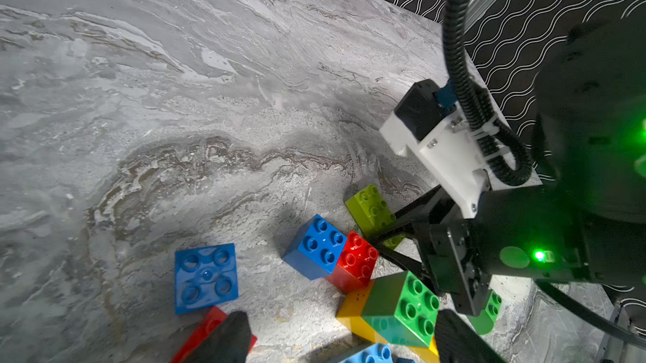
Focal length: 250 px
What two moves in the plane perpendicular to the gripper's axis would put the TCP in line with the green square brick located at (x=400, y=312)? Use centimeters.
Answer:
It's 3.5 centimeters to the right and 4.8 centimeters down in the gripper's frame.
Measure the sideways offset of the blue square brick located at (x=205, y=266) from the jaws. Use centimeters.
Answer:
Looks like 8.1 centimeters to the left.
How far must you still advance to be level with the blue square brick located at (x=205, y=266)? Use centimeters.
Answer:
About 4.5 centimeters, forward only.
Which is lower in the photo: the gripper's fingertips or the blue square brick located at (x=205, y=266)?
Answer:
In the photo, the gripper's fingertips appear lower than the blue square brick located at (x=205, y=266).
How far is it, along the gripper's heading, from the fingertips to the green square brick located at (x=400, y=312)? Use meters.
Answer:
0.043 meters forward.
